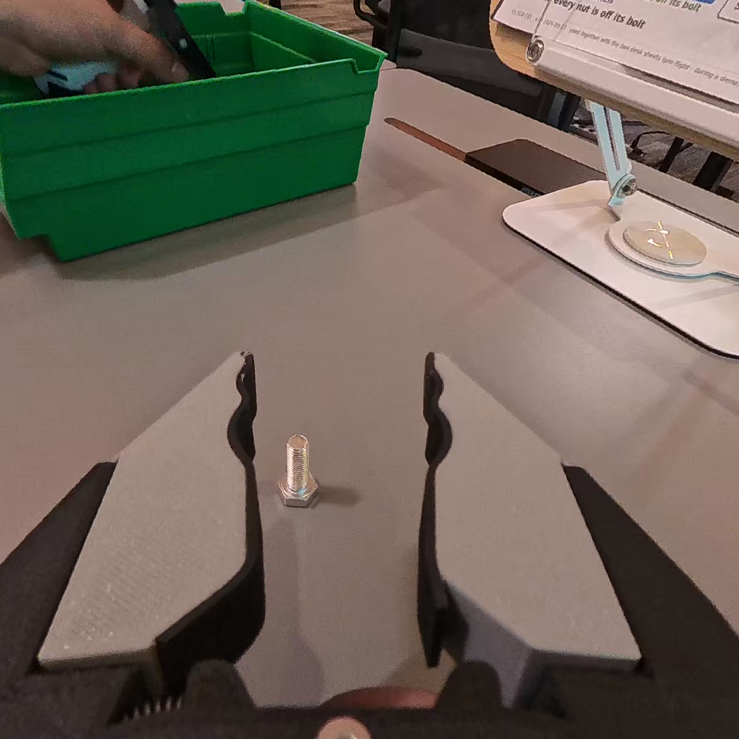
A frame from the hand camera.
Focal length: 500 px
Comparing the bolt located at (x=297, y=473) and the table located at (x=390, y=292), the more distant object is the table.
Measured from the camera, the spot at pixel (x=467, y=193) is 49 centimetres away.
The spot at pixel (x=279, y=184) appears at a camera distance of 42 centimetres.
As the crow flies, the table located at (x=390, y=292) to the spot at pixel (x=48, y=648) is 32 centimetres.
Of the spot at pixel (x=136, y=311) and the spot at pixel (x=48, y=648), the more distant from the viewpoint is the spot at pixel (x=136, y=311).
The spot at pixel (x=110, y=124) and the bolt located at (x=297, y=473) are 25 centimetres apart.
